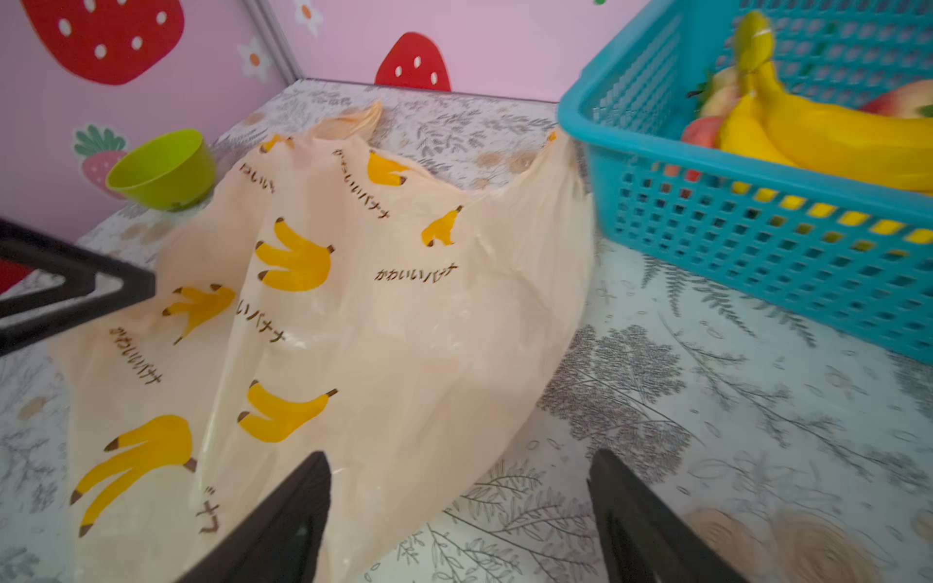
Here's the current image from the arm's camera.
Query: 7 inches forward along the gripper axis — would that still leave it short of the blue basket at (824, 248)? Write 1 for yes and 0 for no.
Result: 0
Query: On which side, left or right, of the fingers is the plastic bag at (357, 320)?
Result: Left
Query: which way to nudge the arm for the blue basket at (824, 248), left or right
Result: Right
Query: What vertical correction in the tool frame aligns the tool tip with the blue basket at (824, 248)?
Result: 1.2 inches up
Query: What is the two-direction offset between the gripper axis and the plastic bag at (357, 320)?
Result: 2.8 inches left; 1.6 inches down
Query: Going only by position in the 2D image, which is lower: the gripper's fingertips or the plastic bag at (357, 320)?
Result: The gripper's fingertips
